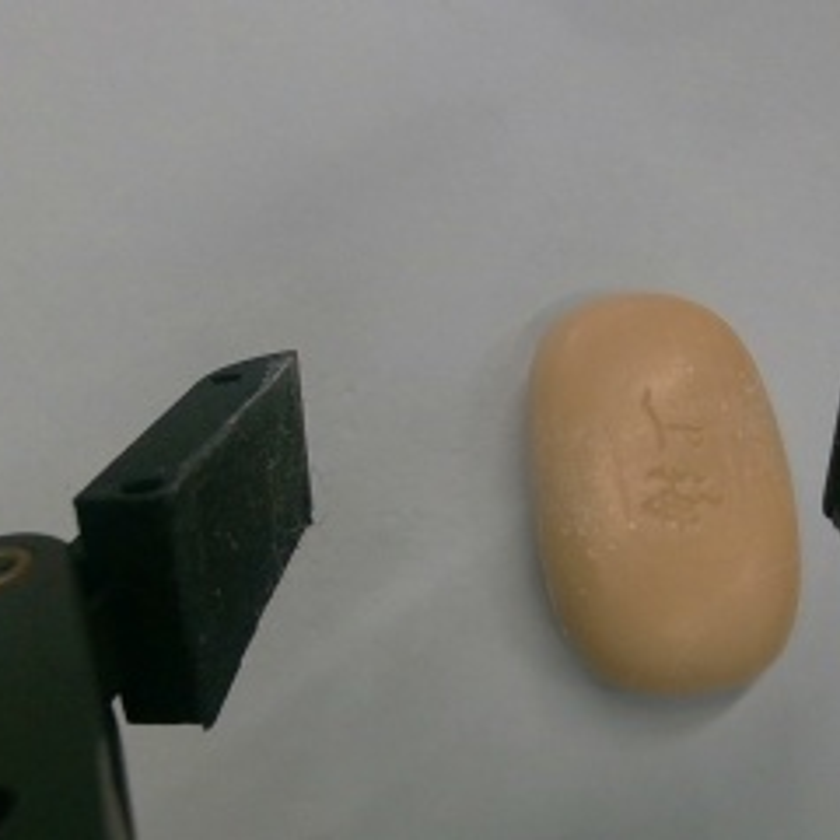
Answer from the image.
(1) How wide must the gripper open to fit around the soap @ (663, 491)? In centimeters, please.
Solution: 5.6cm.
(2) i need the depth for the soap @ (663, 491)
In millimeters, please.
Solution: 158mm.
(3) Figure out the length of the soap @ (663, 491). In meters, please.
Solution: 0.088m.
